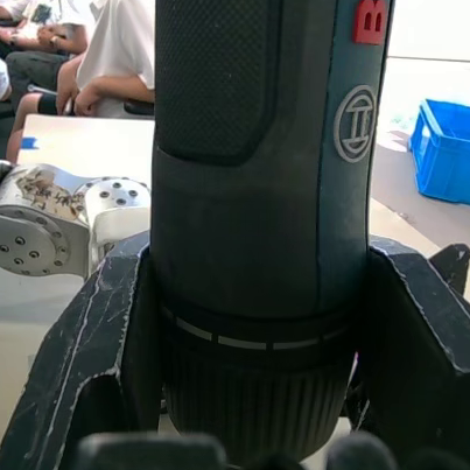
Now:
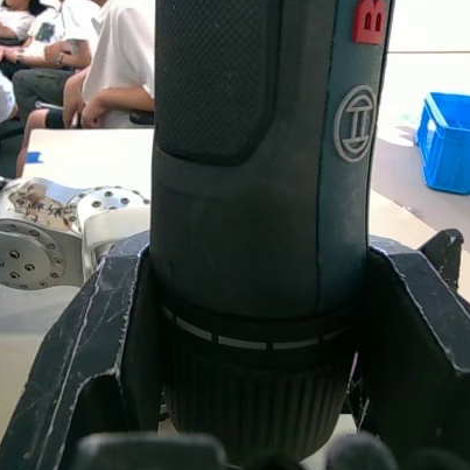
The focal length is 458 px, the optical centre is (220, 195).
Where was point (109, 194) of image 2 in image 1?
[117, 185]
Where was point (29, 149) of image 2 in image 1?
[24, 135]
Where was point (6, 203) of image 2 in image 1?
[13, 189]
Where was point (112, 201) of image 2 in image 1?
[120, 192]
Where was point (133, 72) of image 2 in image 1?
[130, 61]
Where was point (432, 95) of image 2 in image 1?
[427, 101]
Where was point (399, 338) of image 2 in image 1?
on the gripper
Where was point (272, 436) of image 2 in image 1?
on the gripper
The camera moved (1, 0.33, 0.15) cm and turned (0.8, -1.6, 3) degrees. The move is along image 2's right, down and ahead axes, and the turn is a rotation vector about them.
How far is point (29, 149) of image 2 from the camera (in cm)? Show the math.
Same point in image 1: (24, 135)
Lens distortion: small
Corrected for the turn = (24, 135) rotated by (-0.8, 1.6, -3) degrees = (37, 152)
Disparity in x = 37 - 29 = 8 px, too small to triangulate
Depth by eye ~ 61.7 cm
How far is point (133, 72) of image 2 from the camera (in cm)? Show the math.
Same point in image 1: (130, 61)
Lens distortion: small
Corrected for the turn = (130, 61) rotated by (-0.8, 1.6, -3) degrees = (137, 73)
Disparity in x = 137 - 133 = 4 px, too small to triangulate
Depth by eye ~ 119.6 cm
